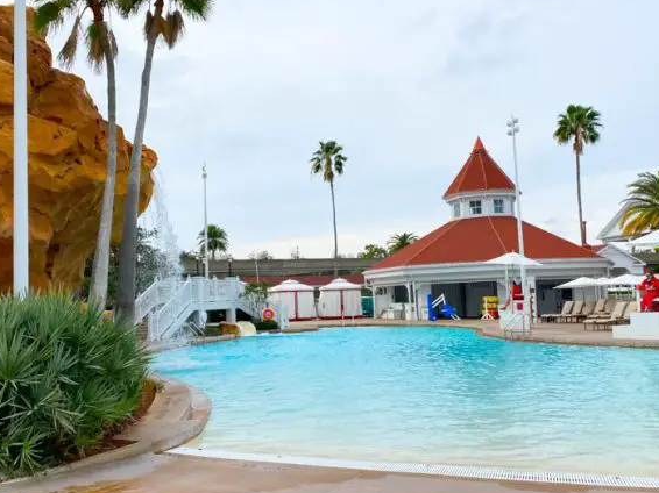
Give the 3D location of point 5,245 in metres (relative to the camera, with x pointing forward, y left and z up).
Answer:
(10.08, 5.03, 0.01)

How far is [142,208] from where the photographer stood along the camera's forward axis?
16290mm

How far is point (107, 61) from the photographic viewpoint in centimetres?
1386

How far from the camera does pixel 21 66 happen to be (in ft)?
28.5

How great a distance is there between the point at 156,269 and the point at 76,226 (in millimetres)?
22812

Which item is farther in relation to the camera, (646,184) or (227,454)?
(646,184)

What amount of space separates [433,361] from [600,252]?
2990 cm

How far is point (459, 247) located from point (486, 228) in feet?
9.41

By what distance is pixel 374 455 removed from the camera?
7464 mm

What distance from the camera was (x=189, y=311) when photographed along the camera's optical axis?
28.6 m

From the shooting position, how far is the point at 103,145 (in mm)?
13009

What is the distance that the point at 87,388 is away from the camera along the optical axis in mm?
6261

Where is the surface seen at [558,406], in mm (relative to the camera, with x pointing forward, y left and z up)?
(10454, -3524, -2474)

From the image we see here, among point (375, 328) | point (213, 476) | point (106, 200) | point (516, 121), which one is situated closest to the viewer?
point (213, 476)

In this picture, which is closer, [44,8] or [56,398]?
[56,398]

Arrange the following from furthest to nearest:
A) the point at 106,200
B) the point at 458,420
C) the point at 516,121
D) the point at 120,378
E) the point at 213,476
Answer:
the point at 516,121 > the point at 106,200 > the point at 458,420 > the point at 120,378 > the point at 213,476

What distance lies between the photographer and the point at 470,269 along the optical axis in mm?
36684

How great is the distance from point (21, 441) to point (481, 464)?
4440 millimetres

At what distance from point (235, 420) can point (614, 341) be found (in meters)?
13.2

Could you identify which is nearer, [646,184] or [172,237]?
[172,237]

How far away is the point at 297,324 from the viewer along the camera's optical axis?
37.6 meters

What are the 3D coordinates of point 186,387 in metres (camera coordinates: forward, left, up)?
(11.50, 2.49, -2.47)

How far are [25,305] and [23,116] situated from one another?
10.6ft
